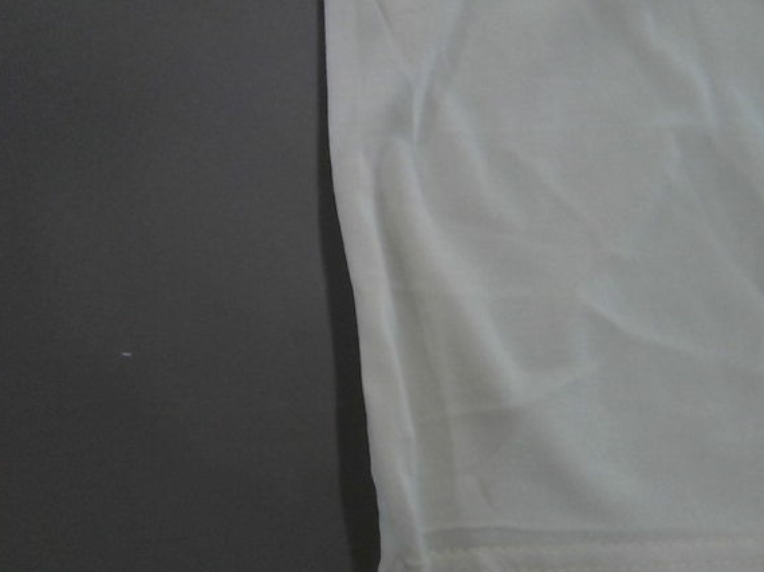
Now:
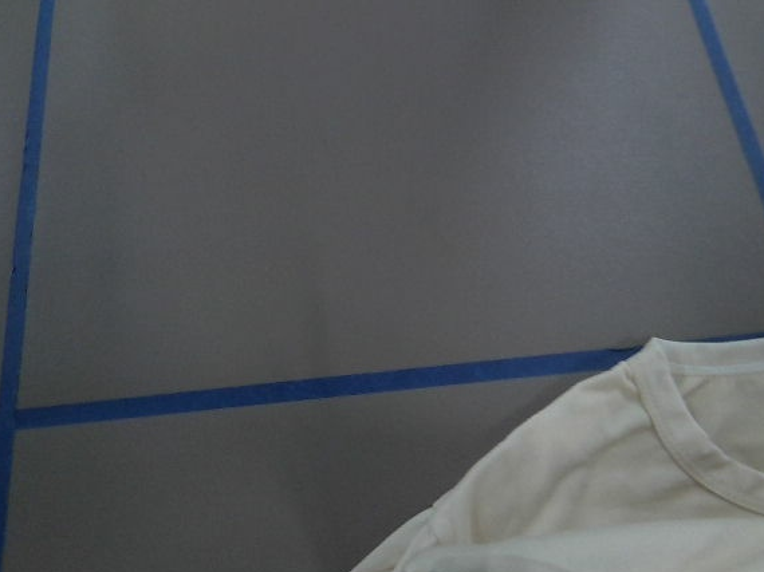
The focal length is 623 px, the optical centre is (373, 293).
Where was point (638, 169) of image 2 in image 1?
out of view
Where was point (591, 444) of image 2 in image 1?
out of view
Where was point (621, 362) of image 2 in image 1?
out of view
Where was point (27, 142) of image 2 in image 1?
out of view
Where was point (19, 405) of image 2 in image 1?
out of view
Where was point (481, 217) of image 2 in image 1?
out of view
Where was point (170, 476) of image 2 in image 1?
out of view
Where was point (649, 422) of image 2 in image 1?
out of view
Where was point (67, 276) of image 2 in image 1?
out of view
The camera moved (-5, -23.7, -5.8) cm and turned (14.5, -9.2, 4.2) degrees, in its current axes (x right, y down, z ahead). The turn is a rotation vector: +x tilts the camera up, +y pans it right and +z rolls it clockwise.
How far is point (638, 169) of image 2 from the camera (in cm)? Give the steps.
Match in image 1: out of view, so can't triangulate
Depth by eye ~ 33.5 cm
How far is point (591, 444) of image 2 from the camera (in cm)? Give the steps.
Match in image 1: out of view, so can't triangulate
Depth by eye ~ 28.6 cm
